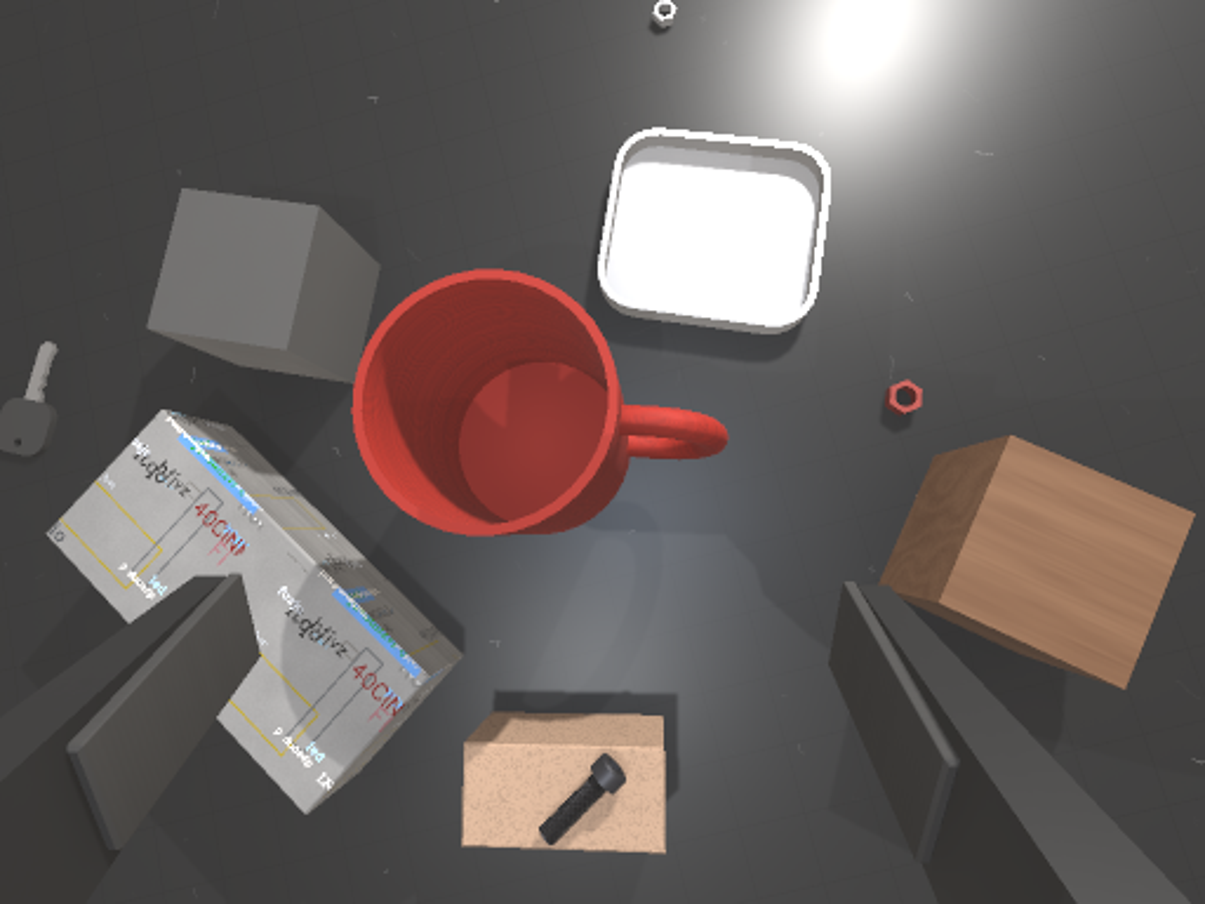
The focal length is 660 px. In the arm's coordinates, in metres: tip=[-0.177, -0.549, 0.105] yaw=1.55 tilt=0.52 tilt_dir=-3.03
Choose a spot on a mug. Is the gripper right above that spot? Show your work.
Mug: at (504, 408)
Where the gripper would land: (615, 563)
Offset right in the picture ≈ -0.050 m
Offset up in the picture ≈ 0.069 m
Picture right, in the arm's axes = (cos(yaw), sin(yaw)) = (cos(1.55), sin(1.55)) = (0.021, 1.000)
Picture up, in the arm's axes = (-sin(yaw), cos(yaw)) = (-1.000, 0.021)
Move = offset right · picture right + offset up · picture up = -0.050 · (0.021, 1.000) + 0.069 · (-1.000, 0.021) = (-0.070, -0.049) m
Goal = tip + move = (-0.177, -0.549) + (-0.070, -0.049) = (-0.247, -0.598) m
Length of the move = √((-0.070)² + (-0.049)²) = 0.085 m
Lined up (within 0.02 m)? 0.085 ≥ 0.02, so no
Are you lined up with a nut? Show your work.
Nut: at (909, 389)
Where the gripper would land: (615, 563)
Offset right in the picture ≈ 0.126 m
Offset up in the picture ≈ 0.077 m
Picture right, in the arm's axes = (cos(yaw), sin(yaw)) = (cos(1.55), sin(1.55)) = (0.021, 1.000)
Picture up, in the arm's axes = (-sin(yaw), cos(yaw)) = (-1.000, 0.021)
Move = offset right · picture right + offset up · picture up = 0.126 · (0.021, 1.000) + 0.077 · (-1.000, 0.021) = (-0.074, 0.128) m
Goal = tip + move = (-0.177, -0.549) + (-0.074, 0.128) = (-0.251, -0.421) m
Length of the move = √((-0.074)² + 0.128²) = 0.148 m
Lined up (within 0.02 m)? 0.148 ≥ 0.02, so no
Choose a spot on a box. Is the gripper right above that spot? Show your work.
Box: at (549, 768)
Where the gripper would land: (615, 563)
Offset right in the picture ≈ -0.021 m
Offset up in the picture ≈ -0.071 m
Picture right, in the arm's axes = (cos(yaw), sin(yaw)) = (cos(1.55), sin(1.55)) = (0.021, 1.000)
Picture up, in the arm's axes = (-sin(yaw), cos(yaw)) = (-1.000, 0.021)
Move = offset right · picture right + offset up · picture up = -0.021 · (0.021, 1.000) + (-0.071) · (-1.000, 0.021) = (0.071, -0.022) m
Goal = tip + move = (-0.177, -0.549) + (0.071, -0.022) = (-0.106, -0.571) m
Length of the move = √(0.071² + (-0.022)²) = 0.074 m
Lined up (within 0.02 m)? 0.074 ≥ 0.02, so no
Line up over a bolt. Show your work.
Bolt: at (584, 799)
Where the gripper would land: (615, 563)
Offset right in the picture ≈ -0.006 m
Offset up in the picture ≈ -0.078 m
Picture right, in the arm's axes = (cos(yaw), sin(yaw)) = (cos(1.55), sin(1.55)) = (0.021, 1.000)
Picture up, in the arm's axes = (-sin(yaw), cos(yaw)) = (-1.000, 0.021)
Move = offset right · picture right + offset up · picture up = -0.006 · (0.021, 1.000) + (-0.078) · (-1.000, 0.021) = (0.078, -0.008) m
Goal = tip + move = (-0.177, -0.549) + (0.078, -0.008) = (-0.099, -0.557) m
Length of the move = √(0.078² + (-0.008)²) = 0.078 m
Already lined up (within 0.02 m)? 0.078 ≥ 0.02, so no
